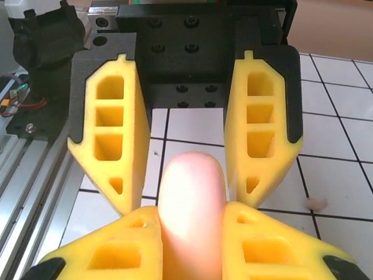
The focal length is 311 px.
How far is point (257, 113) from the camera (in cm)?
12.3
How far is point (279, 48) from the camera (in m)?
0.127
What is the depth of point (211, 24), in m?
0.138
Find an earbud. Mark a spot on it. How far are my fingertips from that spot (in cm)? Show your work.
Where the fingertips would meet: at (190, 223), depth ≈ 9.3 cm
Earbud: at (315, 204), depth ≈ 39.9 cm
Forward = object depth - fingertip depth = 39.9 - 9.3 = 30.6 cm
Right of the fingertips ≈ 16.9 cm
Down from the fingertips ≈ 8.8 cm
Total distance = √(forward² + right² + down²) = √(30.6² + 16.9² + 8.8²) = 36.0 cm
